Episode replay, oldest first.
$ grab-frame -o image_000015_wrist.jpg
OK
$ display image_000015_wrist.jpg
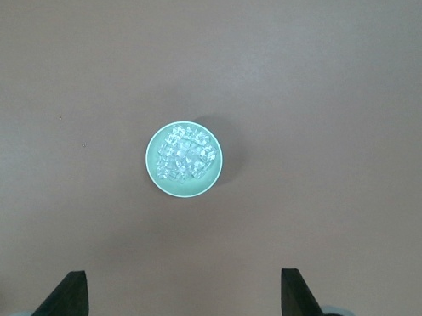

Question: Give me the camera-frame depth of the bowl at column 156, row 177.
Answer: 58.5 centimetres, roughly.

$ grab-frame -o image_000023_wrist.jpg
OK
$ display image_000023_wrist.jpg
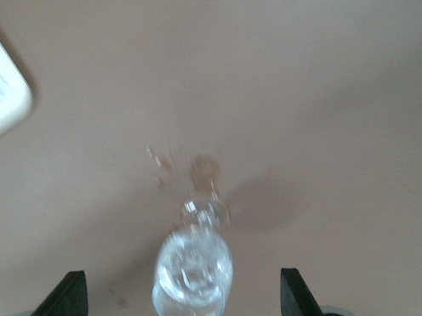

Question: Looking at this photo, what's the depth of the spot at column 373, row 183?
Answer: The depth is 45.0 centimetres.

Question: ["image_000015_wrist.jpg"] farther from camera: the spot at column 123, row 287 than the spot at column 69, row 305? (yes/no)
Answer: yes

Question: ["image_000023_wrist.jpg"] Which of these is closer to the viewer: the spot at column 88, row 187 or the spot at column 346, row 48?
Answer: the spot at column 346, row 48

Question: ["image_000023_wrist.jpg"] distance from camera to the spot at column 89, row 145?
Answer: Maybe 46.6 centimetres.

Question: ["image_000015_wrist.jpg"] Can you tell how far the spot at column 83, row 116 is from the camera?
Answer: 61.8 centimetres, roughly.

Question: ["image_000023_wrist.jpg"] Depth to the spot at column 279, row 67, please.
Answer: Roughly 42.5 centimetres.

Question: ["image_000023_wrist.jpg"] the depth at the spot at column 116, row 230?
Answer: That's 49.2 centimetres.

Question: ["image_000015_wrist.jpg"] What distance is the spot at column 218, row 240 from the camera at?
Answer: Somewhere near 64.4 centimetres.

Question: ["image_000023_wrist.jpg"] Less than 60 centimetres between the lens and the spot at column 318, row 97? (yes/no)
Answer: yes

